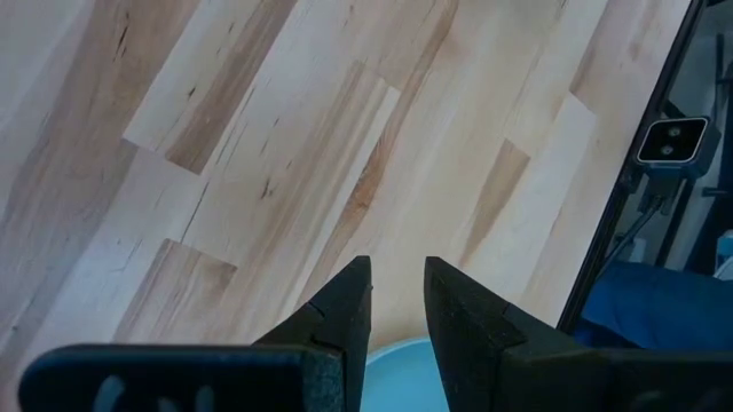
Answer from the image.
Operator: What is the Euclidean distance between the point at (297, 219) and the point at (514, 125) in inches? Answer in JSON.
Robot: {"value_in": 7.4}
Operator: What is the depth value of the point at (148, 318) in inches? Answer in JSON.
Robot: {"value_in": 8.3}
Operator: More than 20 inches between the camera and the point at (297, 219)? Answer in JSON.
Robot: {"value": false}
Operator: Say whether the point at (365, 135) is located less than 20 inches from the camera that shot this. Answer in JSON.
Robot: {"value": true}
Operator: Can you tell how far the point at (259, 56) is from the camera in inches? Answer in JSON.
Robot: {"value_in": 8.8}
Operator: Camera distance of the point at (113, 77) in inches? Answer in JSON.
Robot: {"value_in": 7.8}
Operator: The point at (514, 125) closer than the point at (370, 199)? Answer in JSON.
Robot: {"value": false}
